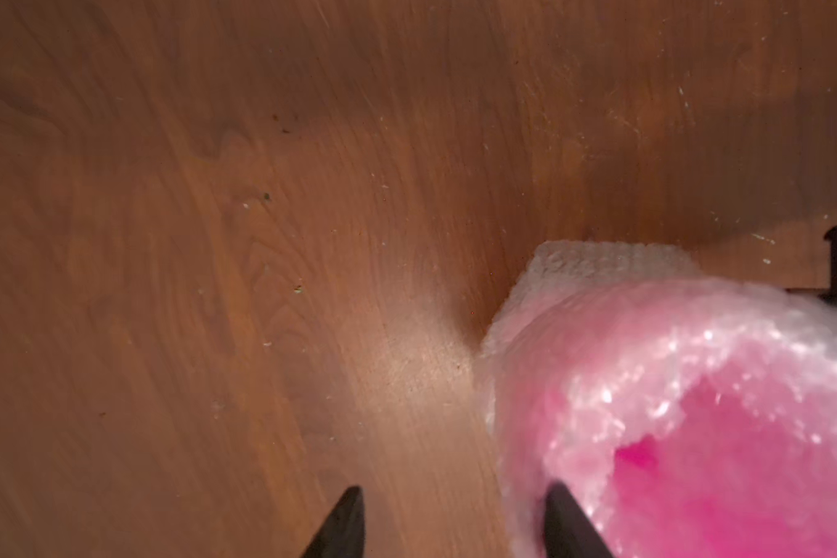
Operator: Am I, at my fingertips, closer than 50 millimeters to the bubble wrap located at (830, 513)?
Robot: No.
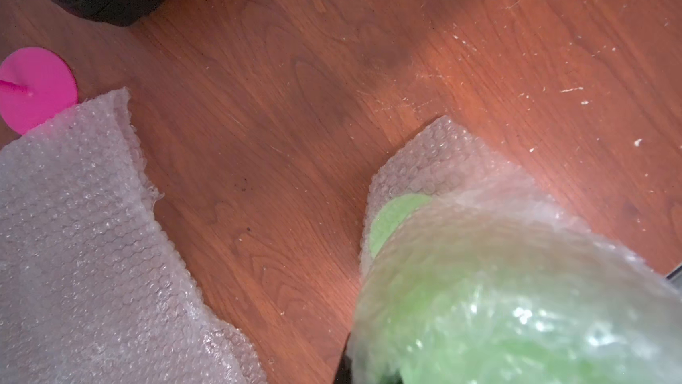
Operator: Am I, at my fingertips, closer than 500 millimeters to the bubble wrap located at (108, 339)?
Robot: Yes.
